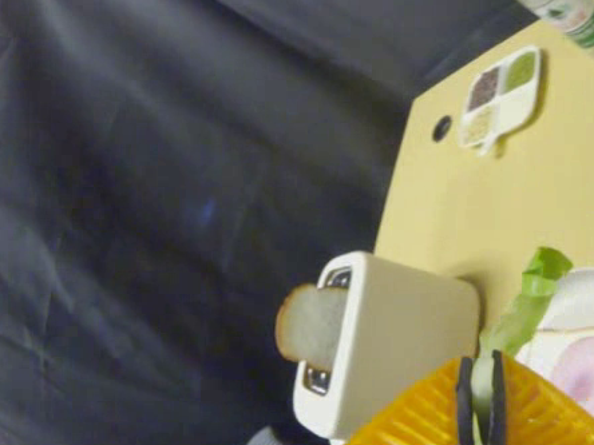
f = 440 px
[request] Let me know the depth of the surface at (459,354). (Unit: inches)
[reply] 17.2 in
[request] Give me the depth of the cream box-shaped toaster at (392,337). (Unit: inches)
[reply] 16.4 in
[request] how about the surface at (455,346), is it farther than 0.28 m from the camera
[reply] yes
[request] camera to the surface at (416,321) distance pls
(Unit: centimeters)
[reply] 43.1 cm
